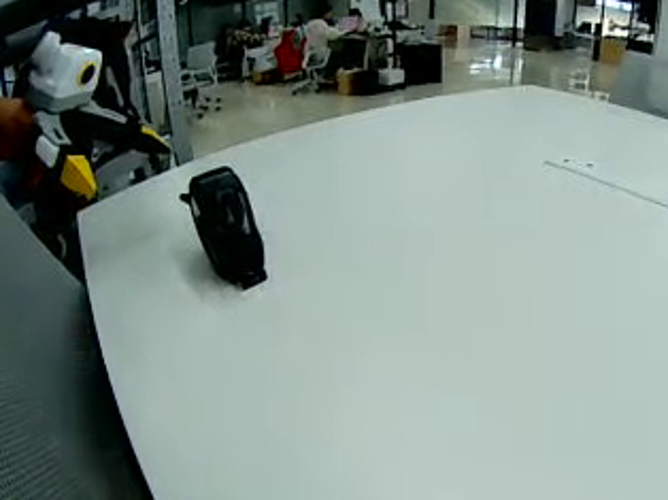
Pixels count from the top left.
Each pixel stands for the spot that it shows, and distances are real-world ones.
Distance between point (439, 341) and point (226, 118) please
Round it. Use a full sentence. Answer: Point (226, 118) lies at a distance from point (439, 341) of about 4.6 m.
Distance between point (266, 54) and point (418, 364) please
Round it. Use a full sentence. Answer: Point (418, 364) lies at a distance from point (266, 54) of about 6.0 m.
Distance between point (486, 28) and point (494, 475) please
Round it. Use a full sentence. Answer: Point (494, 475) lies at a distance from point (486, 28) of about 6.7 m.
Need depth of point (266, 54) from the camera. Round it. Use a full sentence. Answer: Relative to the camera, point (266, 54) sits at a depth of 5.6 m.
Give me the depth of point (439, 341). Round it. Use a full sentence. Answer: Measured from the camera, point (439, 341) is 0.3 m away.
